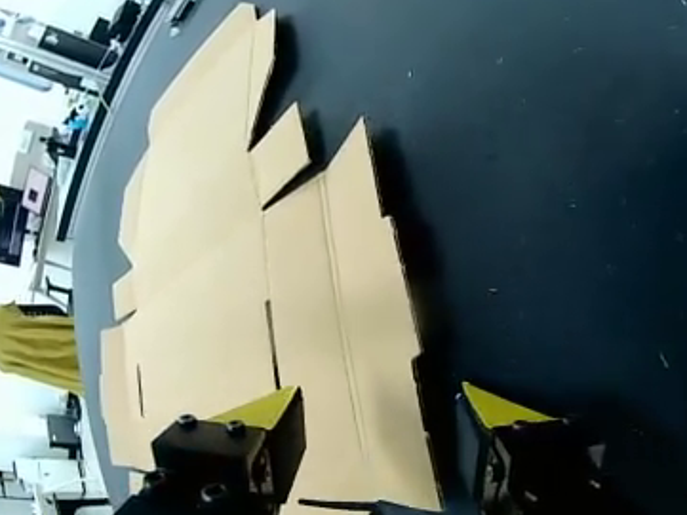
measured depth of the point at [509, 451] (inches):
2.7
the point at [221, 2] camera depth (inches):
14.1
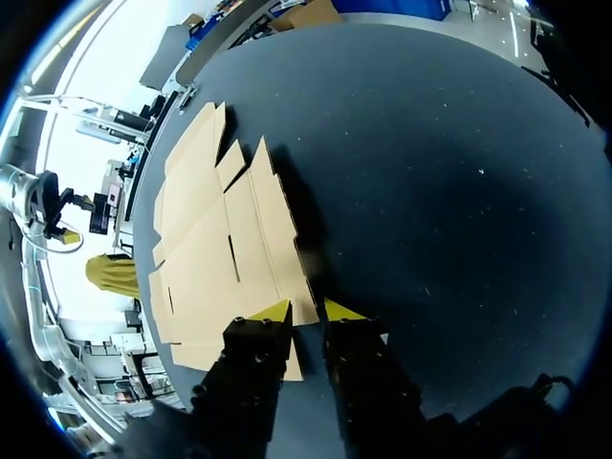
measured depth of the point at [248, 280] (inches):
6.0
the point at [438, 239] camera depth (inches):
3.5
